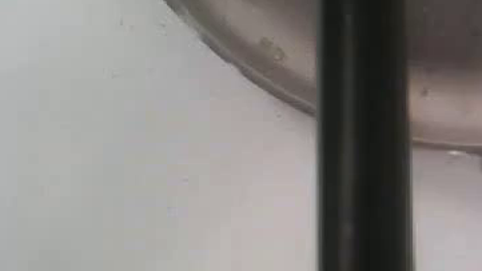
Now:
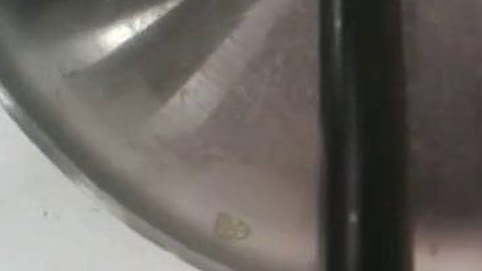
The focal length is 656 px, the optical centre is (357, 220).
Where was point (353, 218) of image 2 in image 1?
moved
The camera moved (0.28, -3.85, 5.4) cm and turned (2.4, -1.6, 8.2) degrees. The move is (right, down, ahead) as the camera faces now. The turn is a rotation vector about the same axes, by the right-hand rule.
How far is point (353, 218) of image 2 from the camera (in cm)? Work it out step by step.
Match in image 1: it moved, so can't triangulate
Depth ≈ 10.7 cm
